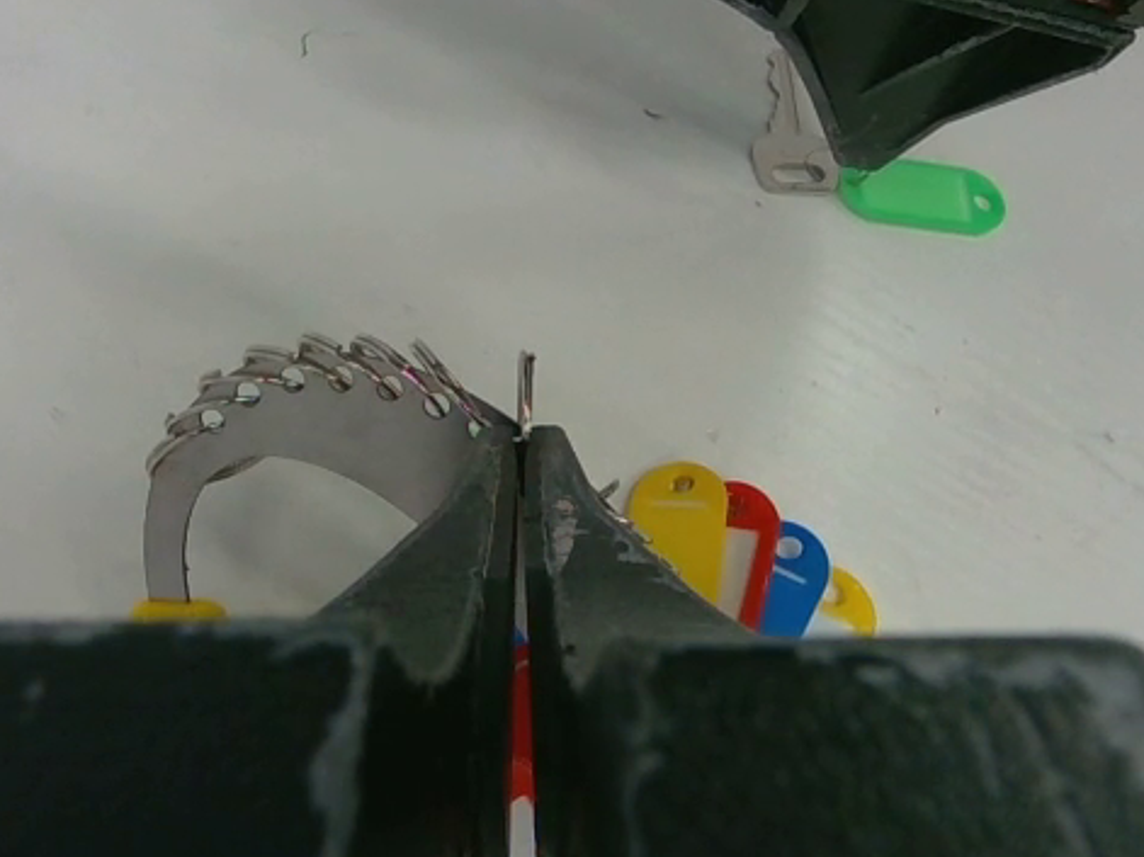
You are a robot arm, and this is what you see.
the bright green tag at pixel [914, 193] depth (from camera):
263 mm.
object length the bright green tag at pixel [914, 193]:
48 mm.
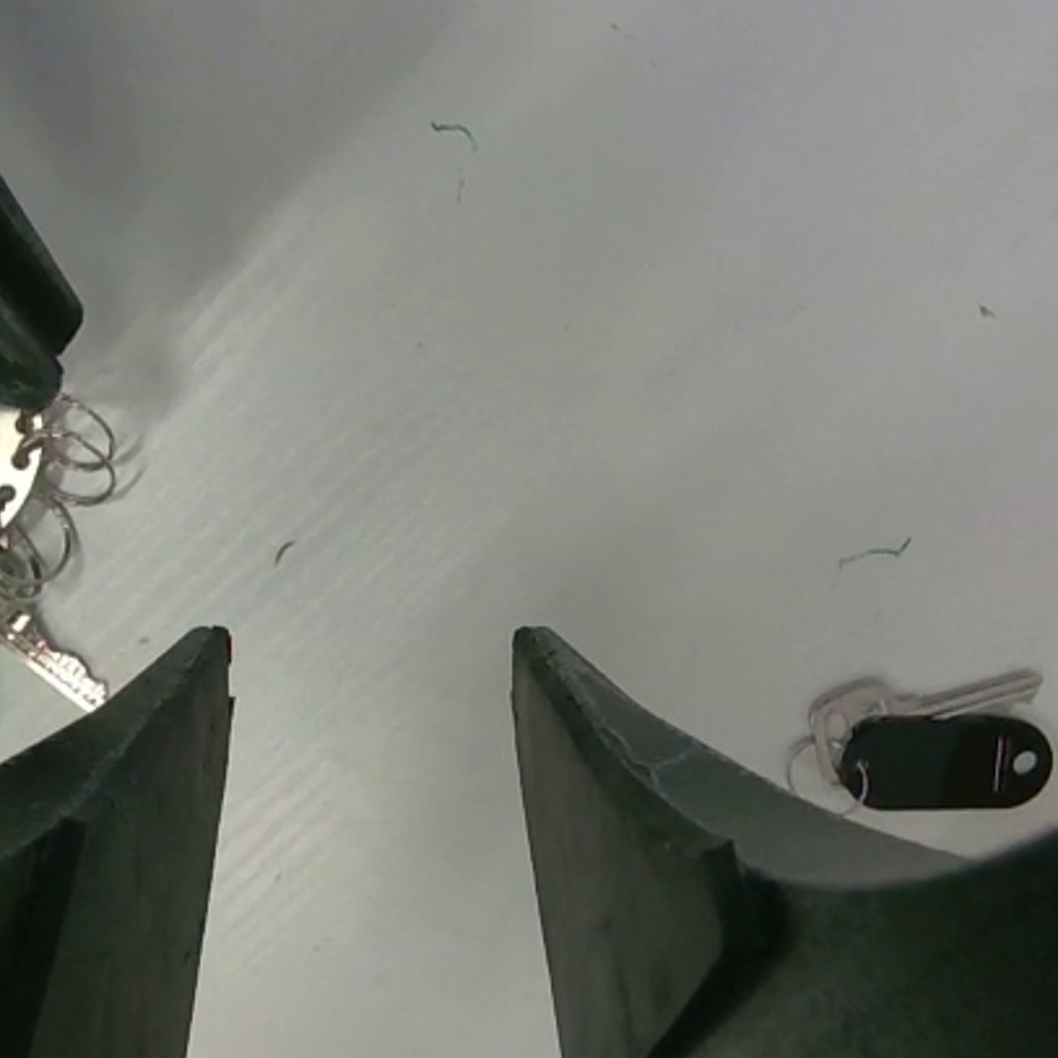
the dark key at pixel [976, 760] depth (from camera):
230 mm.
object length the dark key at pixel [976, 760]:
49 mm.
